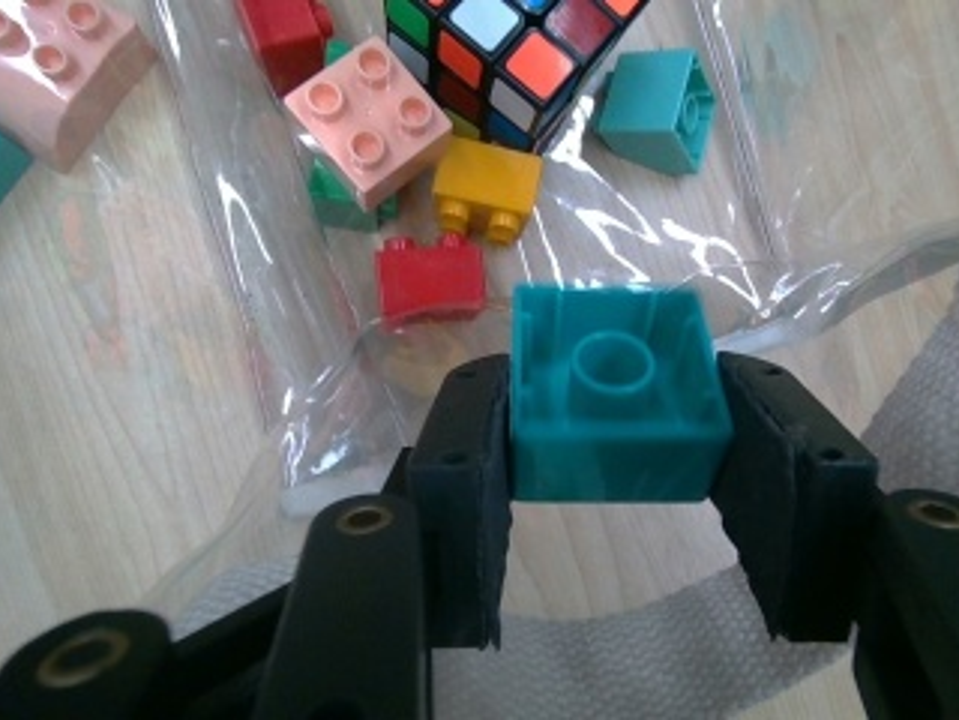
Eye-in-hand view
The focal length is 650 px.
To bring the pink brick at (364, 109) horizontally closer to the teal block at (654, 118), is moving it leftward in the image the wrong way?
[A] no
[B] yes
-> [B]
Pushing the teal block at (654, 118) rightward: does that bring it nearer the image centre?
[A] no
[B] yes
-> [A]
